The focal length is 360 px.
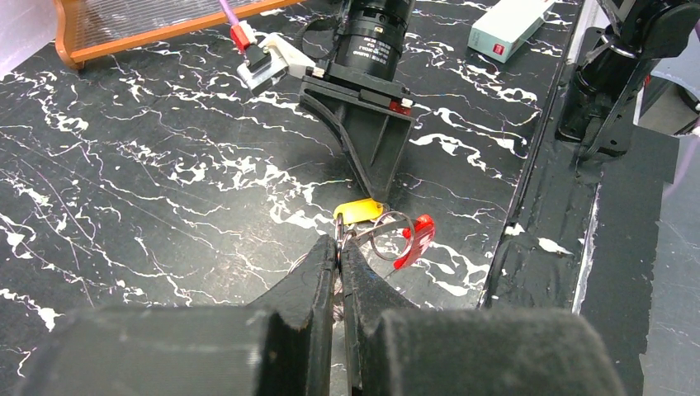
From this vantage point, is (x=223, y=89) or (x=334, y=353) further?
(x=223, y=89)

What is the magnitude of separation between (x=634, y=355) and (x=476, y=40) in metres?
0.38

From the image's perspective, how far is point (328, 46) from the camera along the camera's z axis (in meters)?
0.49

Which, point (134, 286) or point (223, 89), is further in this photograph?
point (223, 89)

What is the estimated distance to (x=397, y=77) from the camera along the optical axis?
45.2 cm

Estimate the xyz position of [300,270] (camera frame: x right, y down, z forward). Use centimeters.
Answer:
(-1.2, 2.0, 10.2)

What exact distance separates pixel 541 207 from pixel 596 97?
158mm

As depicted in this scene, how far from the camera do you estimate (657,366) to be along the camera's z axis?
27.3cm

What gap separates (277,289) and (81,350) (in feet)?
0.19

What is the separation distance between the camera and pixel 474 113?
0.41 m

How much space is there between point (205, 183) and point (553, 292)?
1.172 ft

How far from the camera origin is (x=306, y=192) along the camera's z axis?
0.38m

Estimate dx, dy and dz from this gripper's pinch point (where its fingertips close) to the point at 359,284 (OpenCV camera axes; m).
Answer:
(0.006, 0.003, -0.059)

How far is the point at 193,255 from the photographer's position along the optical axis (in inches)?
13.73

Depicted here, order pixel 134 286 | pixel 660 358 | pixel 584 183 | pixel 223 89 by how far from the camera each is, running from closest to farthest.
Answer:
pixel 660 358 → pixel 134 286 → pixel 584 183 → pixel 223 89

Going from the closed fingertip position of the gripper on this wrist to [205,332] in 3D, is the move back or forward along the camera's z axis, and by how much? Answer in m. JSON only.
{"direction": "back", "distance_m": 0.118}

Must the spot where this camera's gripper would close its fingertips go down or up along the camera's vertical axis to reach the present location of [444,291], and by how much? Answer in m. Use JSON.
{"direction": "down", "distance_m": 0.062}

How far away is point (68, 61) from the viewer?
0.48 meters

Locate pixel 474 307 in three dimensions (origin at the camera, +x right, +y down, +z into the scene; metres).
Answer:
(0.112, 0.091, 0.305)

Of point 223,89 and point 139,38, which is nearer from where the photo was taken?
point 223,89

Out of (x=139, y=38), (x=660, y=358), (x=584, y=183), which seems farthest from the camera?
(x=139, y=38)

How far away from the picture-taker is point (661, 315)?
0.29 meters

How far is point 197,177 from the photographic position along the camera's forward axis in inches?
15.56

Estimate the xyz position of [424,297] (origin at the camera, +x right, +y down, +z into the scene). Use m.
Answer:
(0.071, 0.084, 0.313)

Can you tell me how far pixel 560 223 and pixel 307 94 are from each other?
266 millimetres

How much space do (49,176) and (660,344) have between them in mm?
626

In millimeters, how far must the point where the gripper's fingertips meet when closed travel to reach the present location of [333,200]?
220
